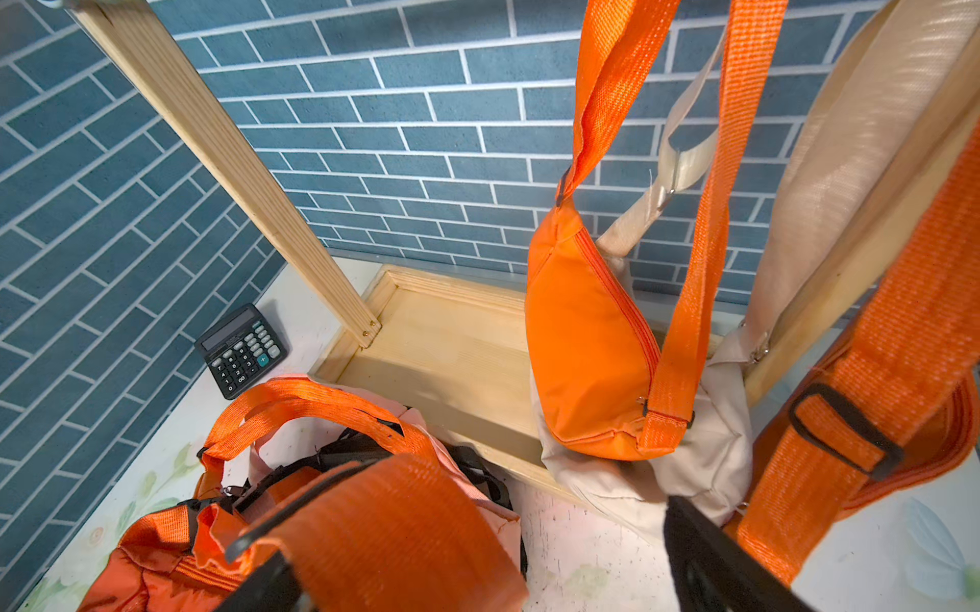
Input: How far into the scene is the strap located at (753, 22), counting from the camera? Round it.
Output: approximately 12 centimetres
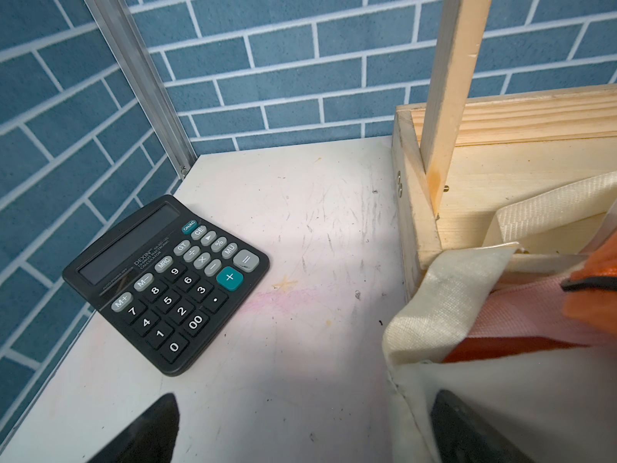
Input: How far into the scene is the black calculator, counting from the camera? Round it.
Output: approximately 22 centimetres
